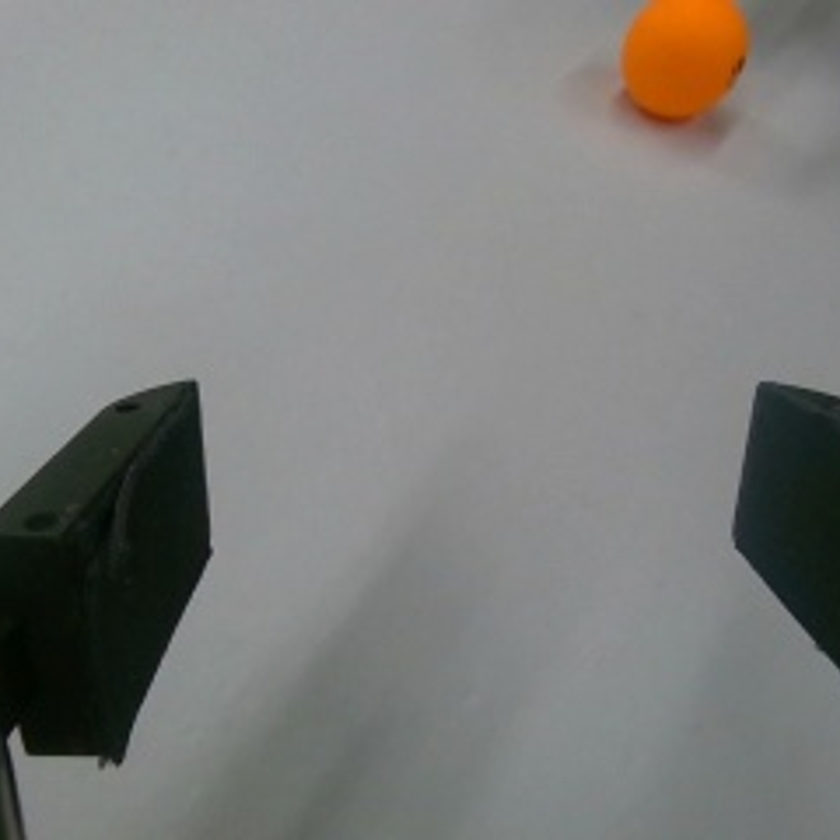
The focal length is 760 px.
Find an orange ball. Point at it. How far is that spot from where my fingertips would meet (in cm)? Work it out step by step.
Where the fingertips would meet: pixel (463, 433), depth: about 11.2 cm
Orange ball: pixel (687, 43), depth: about 24.0 cm
Forward = object depth - fingertip depth = 24.0 - 11.2 = 12.8 cm
Right of the fingertips: about 8.3 cm
Down from the fingertips: about -12.2 cm
Straight-line distance = sqrt(forward^2 + right^2 + down^2) = sqrt(12.8^2 + 8.3^2 + (-12.2)^2) = 19.5 cm
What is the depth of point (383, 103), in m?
0.261
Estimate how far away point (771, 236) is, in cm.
23.6
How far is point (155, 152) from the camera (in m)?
0.235
